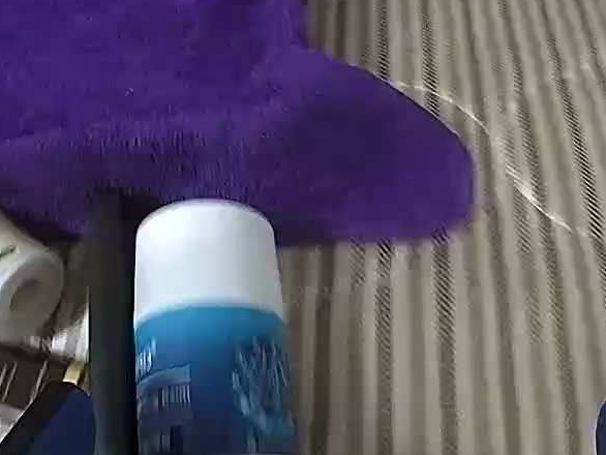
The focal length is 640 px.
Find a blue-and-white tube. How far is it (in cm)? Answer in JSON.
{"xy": [219, 378], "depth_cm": 12.4}
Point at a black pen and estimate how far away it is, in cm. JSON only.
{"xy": [111, 337], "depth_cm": 14.5}
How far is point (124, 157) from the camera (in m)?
0.156
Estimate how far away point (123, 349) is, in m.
0.144
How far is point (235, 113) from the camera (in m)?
0.155
